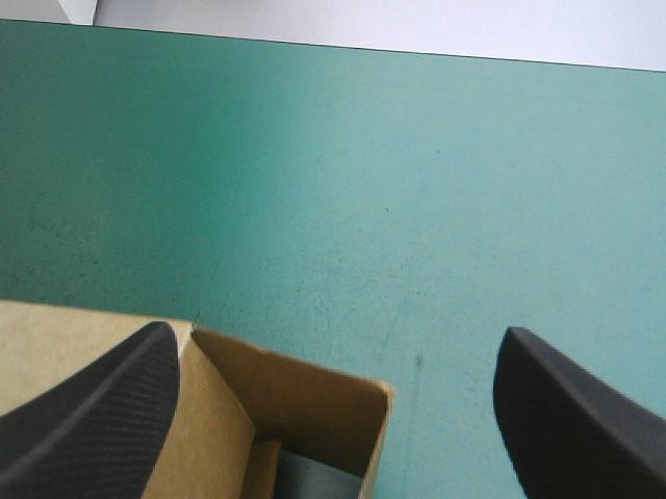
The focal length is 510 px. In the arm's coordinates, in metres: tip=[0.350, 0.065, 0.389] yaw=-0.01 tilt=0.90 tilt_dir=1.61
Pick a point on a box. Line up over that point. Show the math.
Box: at (282, 399)
Spot straight below the gripper: (350, 480)
Error right in the picture ≈ -0.040 m
Error up in the picture ≈ 0.034 m
Picture right, in the arm's axes = (cos(yaw), sin(yaw)) = (cos(-0.01), sin(-0.01)) = (1.000, -0.010)
Picture up, in the arm's axes = (-sin(yaw), cos(yaw)) = (0.010, 1.000)
Move = error right × picture right + error up × picture up = -0.040 × (1.000, -0.010) + 0.034 × (0.010, 1.000) = (-0.040, 0.034) m
Target = tip + move = (0.350, 0.065) + (-0.040, 0.034) = (0.310, 0.099) m
Length of the move = √((-0.040)² + 0.034²) = 0.052 m
Lined up to begin with (within 0.02 m)? 0.052 ≥ 0.02, so no
